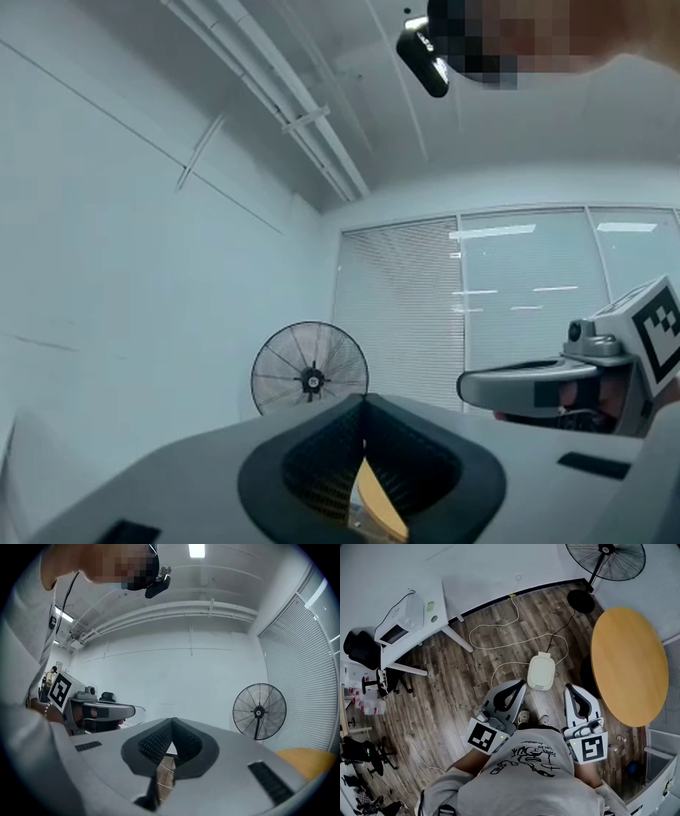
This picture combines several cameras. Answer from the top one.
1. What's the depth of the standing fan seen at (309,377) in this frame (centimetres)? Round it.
144 centimetres.
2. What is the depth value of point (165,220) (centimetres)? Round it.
111 centimetres.
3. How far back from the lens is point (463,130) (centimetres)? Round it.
204 centimetres.
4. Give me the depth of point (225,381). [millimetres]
1325 millimetres.
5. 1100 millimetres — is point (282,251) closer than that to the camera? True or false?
False.
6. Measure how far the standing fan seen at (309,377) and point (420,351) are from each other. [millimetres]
862 millimetres.
